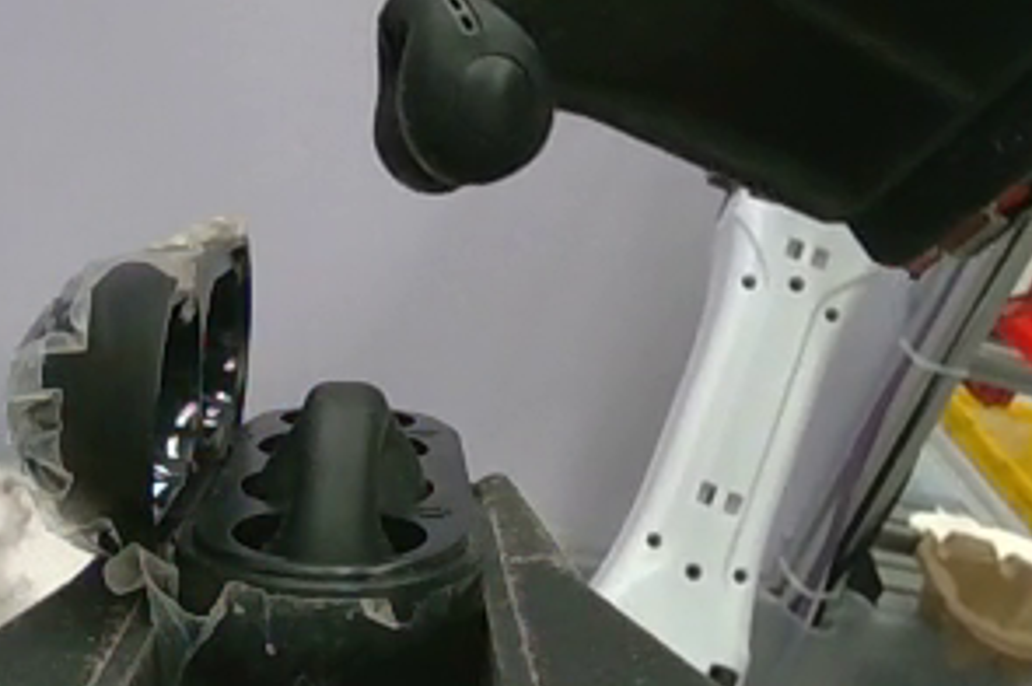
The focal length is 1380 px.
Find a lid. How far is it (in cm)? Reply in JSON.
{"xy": [138, 344], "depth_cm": 9.7}
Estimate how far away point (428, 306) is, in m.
0.77
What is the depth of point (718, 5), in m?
0.16
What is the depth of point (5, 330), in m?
0.74
